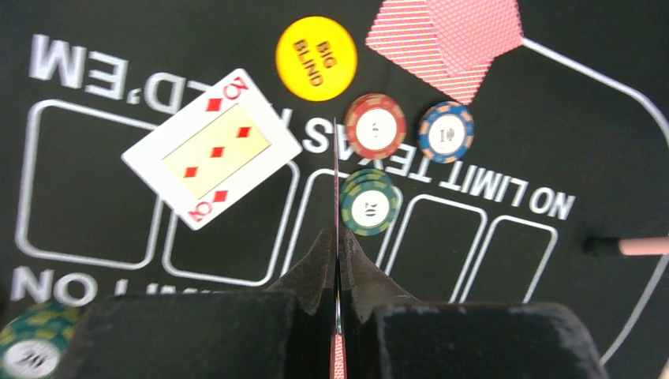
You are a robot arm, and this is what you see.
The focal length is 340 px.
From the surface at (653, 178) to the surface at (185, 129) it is 39.6 centimetres.
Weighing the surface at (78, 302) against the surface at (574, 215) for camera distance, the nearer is the surface at (78, 302).
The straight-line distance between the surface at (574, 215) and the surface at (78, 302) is 38.7 centimetres.
